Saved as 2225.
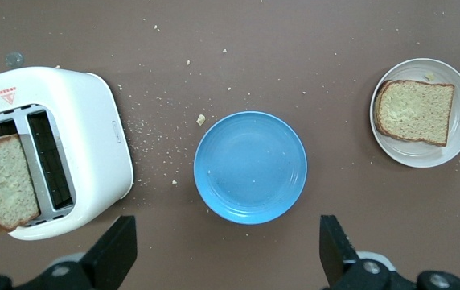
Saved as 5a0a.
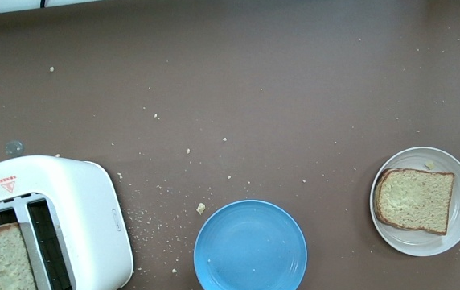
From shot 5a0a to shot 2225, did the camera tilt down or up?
down
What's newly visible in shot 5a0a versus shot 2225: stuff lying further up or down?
up
